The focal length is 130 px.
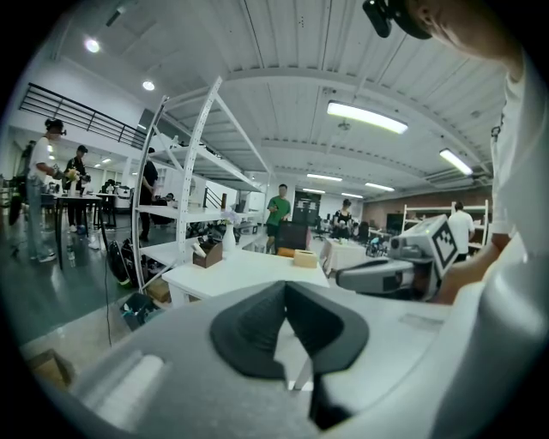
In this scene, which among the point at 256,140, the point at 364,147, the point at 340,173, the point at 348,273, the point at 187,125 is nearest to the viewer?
the point at 348,273

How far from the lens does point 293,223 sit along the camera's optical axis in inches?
80.96

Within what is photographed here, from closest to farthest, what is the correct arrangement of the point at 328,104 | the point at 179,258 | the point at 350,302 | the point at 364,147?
the point at 350,302 → the point at 179,258 → the point at 328,104 → the point at 364,147

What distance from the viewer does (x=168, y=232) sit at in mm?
2534

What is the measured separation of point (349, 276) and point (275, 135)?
331.6 cm

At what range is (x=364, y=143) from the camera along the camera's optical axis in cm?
237.0

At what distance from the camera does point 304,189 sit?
5.024 m

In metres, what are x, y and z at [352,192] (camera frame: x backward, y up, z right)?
(-4.604, 0.967, 2.776)

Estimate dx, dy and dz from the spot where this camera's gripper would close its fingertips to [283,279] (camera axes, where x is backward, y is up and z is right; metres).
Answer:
(-0.552, -0.283, 0.008)

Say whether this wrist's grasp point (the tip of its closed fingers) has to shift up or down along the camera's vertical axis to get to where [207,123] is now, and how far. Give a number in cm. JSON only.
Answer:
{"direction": "up", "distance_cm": 95.7}

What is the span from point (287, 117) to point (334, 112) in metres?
1.056

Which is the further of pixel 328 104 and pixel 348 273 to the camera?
pixel 328 104

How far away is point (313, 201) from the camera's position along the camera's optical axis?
16.547 ft

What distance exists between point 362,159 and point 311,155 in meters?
1.417

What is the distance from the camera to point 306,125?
225.1cm

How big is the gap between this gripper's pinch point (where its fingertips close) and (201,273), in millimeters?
656

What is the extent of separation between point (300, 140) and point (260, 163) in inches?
59.97

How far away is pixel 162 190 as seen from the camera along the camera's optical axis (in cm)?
341.5

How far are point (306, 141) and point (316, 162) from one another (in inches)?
48.57

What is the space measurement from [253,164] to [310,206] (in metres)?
3.406

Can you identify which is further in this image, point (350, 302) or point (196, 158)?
point (196, 158)

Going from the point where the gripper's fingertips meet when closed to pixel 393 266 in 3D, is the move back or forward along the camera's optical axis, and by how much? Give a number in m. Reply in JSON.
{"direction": "forward", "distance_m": 0.021}

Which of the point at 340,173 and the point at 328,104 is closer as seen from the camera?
the point at 328,104

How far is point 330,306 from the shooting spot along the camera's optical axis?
0.199 ft

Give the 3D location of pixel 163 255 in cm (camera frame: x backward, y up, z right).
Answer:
(-78.6, -30.3, -91.6)

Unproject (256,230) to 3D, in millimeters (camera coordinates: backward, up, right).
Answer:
(-2466, -249, -455)

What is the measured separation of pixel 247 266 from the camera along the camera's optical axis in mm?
759
